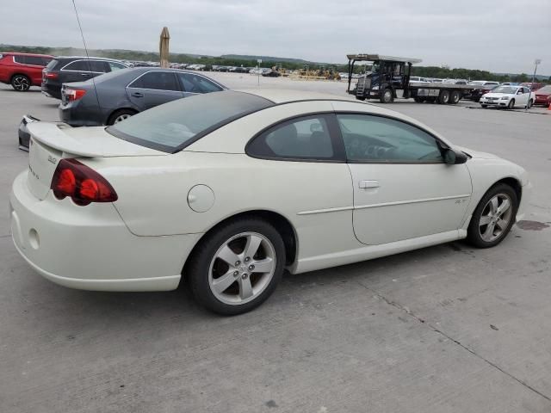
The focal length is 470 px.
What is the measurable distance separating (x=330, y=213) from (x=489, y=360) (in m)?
1.33

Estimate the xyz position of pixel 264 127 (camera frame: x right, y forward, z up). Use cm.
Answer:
(-7, 314, 52)

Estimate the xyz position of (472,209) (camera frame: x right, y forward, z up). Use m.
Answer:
(1.78, 4.28, -0.03)

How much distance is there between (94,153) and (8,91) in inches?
763

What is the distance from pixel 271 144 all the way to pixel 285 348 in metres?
1.30

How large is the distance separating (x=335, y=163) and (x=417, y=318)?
47.6 inches

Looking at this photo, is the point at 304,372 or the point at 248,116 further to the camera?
the point at 248,116

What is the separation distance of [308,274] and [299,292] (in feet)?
1.15

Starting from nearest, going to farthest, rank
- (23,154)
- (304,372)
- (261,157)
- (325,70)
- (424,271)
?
(304,372) < (261,157) < (424,271) < (23,154) < (325,70)

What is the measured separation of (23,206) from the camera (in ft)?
9.21

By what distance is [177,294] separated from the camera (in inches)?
131

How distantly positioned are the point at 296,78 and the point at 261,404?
67004mm

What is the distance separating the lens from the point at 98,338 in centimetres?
276

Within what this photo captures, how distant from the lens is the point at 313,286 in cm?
361

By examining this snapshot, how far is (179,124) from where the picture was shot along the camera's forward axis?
330 centimetres

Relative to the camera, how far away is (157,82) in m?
9.23

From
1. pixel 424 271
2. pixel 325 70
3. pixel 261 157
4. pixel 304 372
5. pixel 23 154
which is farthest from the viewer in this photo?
pixel 325 70

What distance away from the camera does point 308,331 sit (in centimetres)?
297

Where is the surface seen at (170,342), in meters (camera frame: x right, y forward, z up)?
(-0.61, 2.77, -0.80)

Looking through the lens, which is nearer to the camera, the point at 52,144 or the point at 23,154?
the point at 52,144

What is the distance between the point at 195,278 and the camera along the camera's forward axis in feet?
9.37

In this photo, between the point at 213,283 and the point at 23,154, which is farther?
the point at 23,154

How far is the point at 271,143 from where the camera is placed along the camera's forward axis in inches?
124
